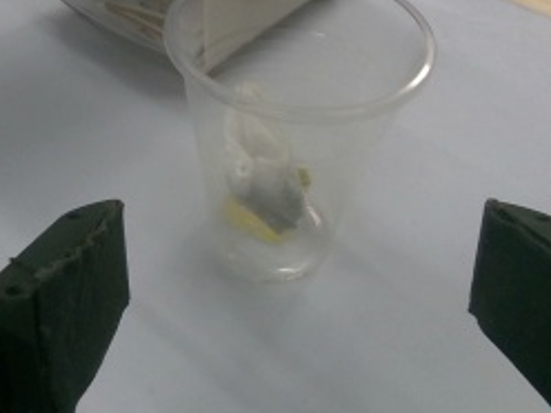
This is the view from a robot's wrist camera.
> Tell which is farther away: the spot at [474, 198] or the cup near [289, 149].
the spot at [474, 198]
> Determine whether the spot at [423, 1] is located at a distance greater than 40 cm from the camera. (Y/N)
N
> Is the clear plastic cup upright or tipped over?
Upright
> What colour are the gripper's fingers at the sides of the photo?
The gripper's fingers are a very dark, blackish colour.
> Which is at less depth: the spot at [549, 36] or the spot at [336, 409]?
the spot at [336, 409]
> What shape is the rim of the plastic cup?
The rim of the cup is round.
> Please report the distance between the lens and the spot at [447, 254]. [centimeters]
20.3 cm
